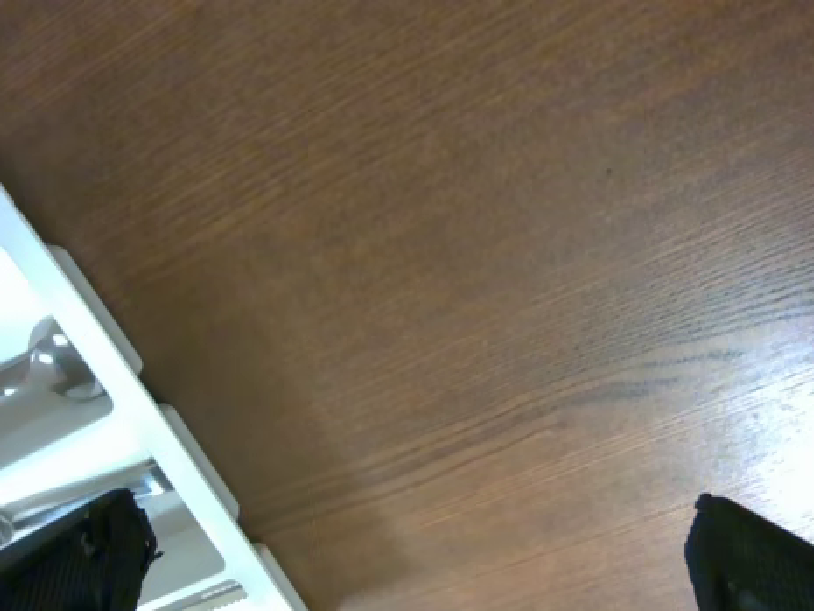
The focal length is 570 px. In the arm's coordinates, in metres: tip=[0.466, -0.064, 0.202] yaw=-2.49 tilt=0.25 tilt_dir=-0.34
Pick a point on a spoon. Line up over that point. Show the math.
Spoon: pixel (48, 368)
Spot straight below the gripper: (472, 293)
Error right in the image ~ -0.240 m
Error up in the image ~ -0.048 m
Image right, in the arm's axes = (cos(yaw), sin(yaw)) = (cos(-2.49), sin(-2.49)) = (-0.795, -0.606)
Image up, in the arm's axes = (-sin(yaw), cos(yaw)) = (0.606, -0.795)
Move = error right * image right + error up * image up = -0.240 * (-0.795, -0.606) + (-0.048) * (0.606, -0.795) = (0.162, 0.184) m
New position = tip + move = (0.466, -0.064) + (0.162, 0.184) = (0.628, 0.120) m
Distance to move = sqrt(0.162**2 + 0.184**2) = 0.245 m
Lined up to begin with (within 0.02 m)? 0.245 >= 0.02, so no
